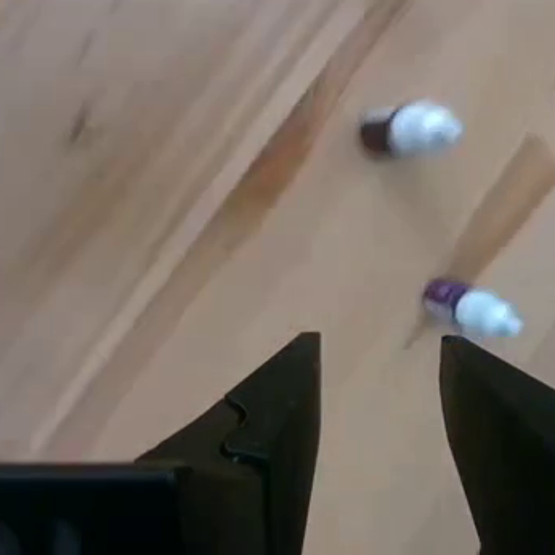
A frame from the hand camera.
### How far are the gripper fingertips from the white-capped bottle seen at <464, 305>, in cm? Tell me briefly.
10.5 cm away.

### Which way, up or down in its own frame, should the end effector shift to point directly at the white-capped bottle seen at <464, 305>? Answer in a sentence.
It's down in the gripper's frame.

